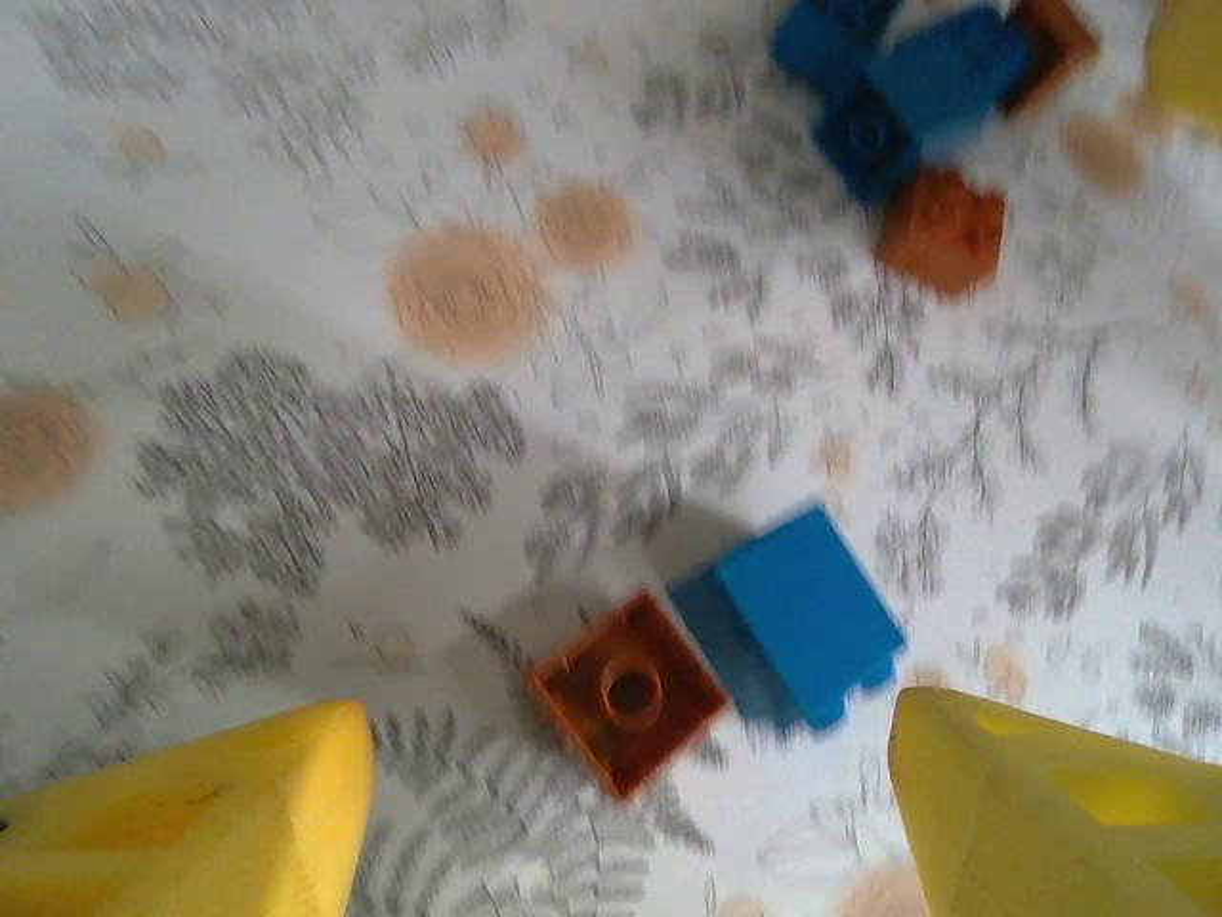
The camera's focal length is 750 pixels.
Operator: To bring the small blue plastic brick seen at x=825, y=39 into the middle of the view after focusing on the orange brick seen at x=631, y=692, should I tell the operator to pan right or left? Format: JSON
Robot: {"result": "right"}
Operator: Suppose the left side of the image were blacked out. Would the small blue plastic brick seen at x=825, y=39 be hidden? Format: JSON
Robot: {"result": "no"}
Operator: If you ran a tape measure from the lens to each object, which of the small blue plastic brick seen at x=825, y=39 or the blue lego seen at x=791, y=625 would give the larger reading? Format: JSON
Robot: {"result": "the small blue plastic brick"}
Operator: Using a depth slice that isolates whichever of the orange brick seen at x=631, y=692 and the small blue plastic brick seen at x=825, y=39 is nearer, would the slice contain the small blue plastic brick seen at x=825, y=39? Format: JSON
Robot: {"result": "no"}
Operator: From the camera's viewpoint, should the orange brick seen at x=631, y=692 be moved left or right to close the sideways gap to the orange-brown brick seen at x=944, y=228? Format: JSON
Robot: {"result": "right"}
